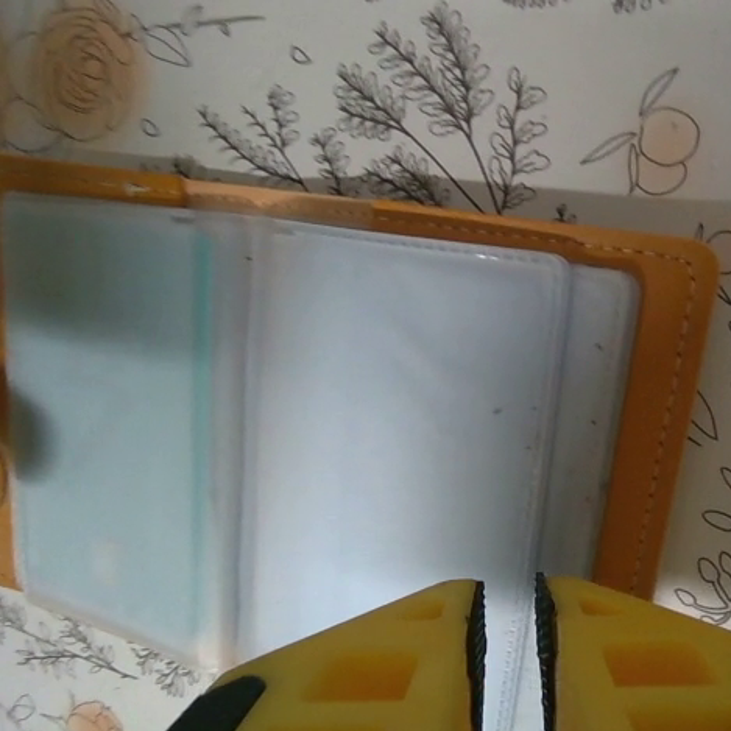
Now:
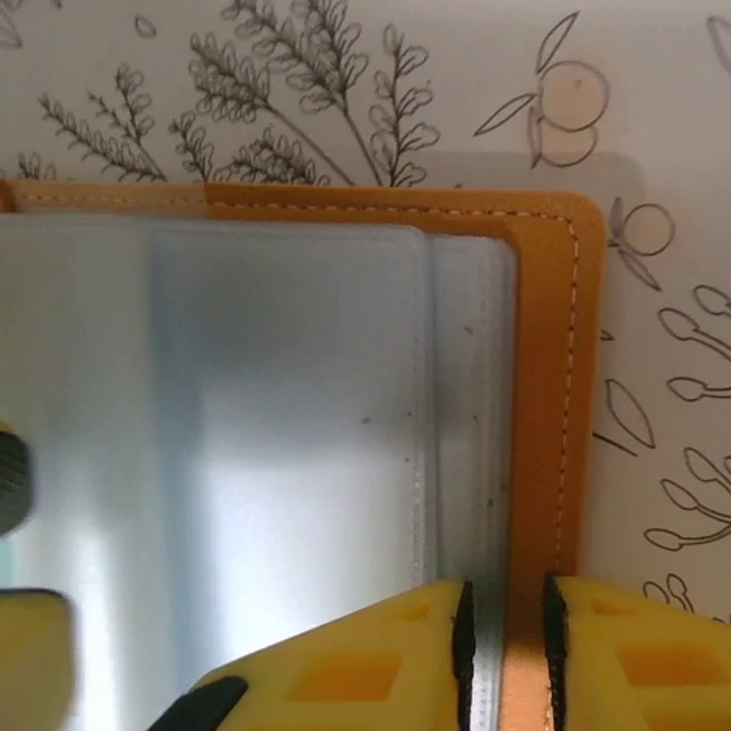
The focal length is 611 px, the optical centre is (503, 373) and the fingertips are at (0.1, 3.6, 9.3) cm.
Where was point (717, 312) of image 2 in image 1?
out of view
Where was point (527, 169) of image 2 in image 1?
[625, 194]
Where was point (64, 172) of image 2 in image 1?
[212, 172]
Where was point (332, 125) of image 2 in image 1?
[456, 147]
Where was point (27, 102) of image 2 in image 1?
[187, 111]
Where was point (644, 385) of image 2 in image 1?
[712, 385]
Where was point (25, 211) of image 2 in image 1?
[193, 206]
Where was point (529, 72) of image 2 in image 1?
[632, 114]
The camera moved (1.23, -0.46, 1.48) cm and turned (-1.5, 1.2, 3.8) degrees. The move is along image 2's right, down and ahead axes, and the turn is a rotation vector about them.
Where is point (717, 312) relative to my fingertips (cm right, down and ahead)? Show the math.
Match in image 1: out of view, so can't triangulate
Depth ≈ 8.2 cm
Right of the camera = (x − centre x) × depth ÷ focal length = (717 − 503) × 8.2 ÷ 611 = 2.9 cm
Down from the camera = (y − centre y) × depth ÷ focal length = (312 − 373) × 8.2 ÷ 611 = -0.8 cm
Offset = (right, down, depth) − fingertips = (2.9, -0.8, 8.2) − (0.1, 3.6, 9.3) = (2.8, -4.4, -1.1) cm
Between the fingers? no
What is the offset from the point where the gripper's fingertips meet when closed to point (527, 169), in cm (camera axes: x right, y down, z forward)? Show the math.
Match in image 1: (625, 194)
Lens distortion: small
Corrected for the turn = (625, 194) rotated by (1.5, -1.2, -3.8) degrees = (600, 170)
Disparity in x = 600 − 527 = 73 px
Pixels from centre = 600 − 503 = 97 px
Depth = (focal length × move right − pixels from centre × move ahead) ÷ disparity = (611 × 1.23 − 97 × 1.48) ÷ 73 = (751.53 − 143.56) ÷ 73 = 607.97 ÷ 73 = 8.3 cm
Right of the camera = (x − centre x) × depth ÷ focal length = (527 − 503) × 8.3 ÷ 611 = 0.3 cm
Down from the camera = (y − centre y) × depth ÷ focal length = (169 − 373) × 8.3 ÷ 611 = -2.8 cm
Offset = (right, down, depth) − fingertips = (0.3, -2.8, 8.3) − (0.1, 3.6, 9.3) = (0.2, -6.4, -1.0) cm
Between the fingers? no
